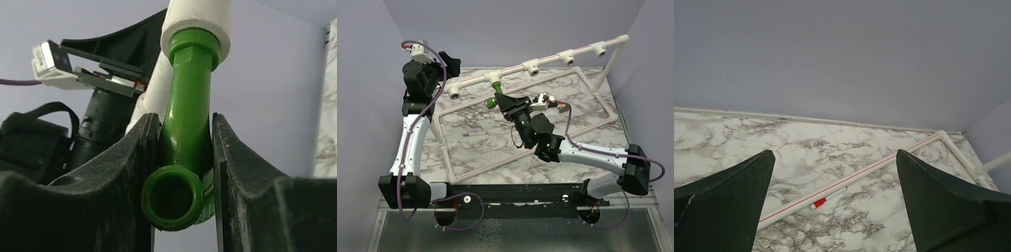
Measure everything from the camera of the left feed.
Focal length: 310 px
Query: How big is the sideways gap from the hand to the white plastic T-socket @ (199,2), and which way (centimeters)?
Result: right 0.7 cm
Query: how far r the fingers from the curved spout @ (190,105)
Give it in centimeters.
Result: 1.9 cm
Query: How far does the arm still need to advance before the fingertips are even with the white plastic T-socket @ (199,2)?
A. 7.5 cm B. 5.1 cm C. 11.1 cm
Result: B
